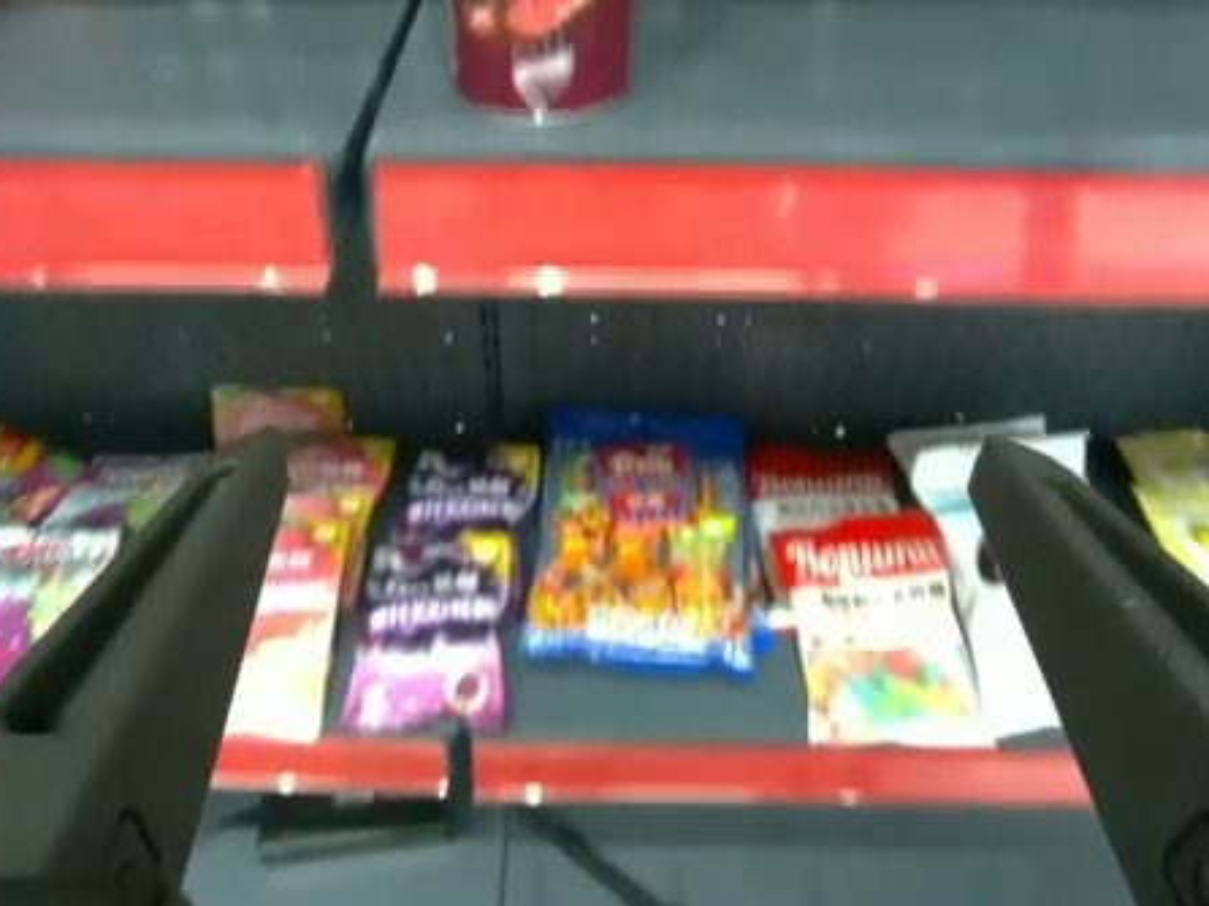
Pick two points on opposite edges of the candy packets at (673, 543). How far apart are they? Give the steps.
True size ≈ 15.0 cm
Edge pixels: (541, 533), (747, 549)
Apparent size = √((747 − 541)² + (549 − 533)²) = 207 px
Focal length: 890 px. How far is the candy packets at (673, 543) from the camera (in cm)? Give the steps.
Depth = focal length × true size / apparent size = 890 × 15.0 / 207 = 64.5 cm
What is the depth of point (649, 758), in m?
0.57
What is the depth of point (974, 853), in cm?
90.9
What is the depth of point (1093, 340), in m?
0.68
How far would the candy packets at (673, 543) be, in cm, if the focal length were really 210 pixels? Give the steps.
Depth = focal length × true size / apparent size = 210 × 15.0 / 207 = 15.2 cm
